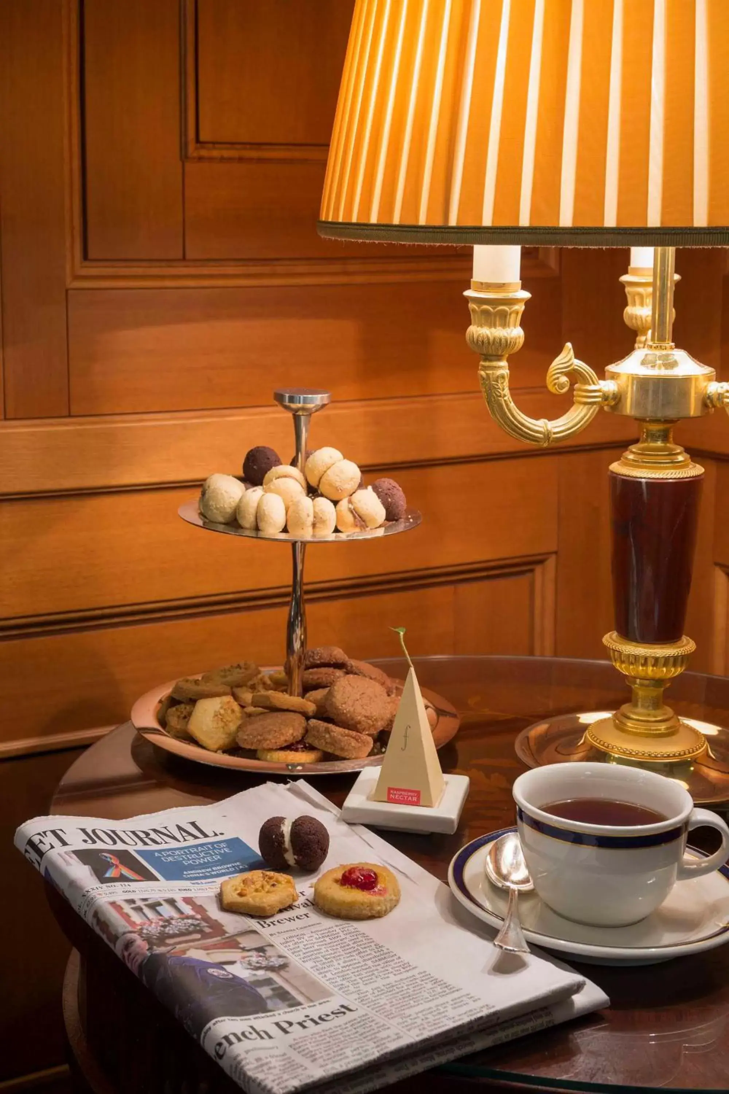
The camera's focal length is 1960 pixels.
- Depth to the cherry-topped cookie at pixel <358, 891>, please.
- 44.1 inches.
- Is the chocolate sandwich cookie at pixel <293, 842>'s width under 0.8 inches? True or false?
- False.
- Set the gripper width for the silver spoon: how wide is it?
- 0.9 inches.
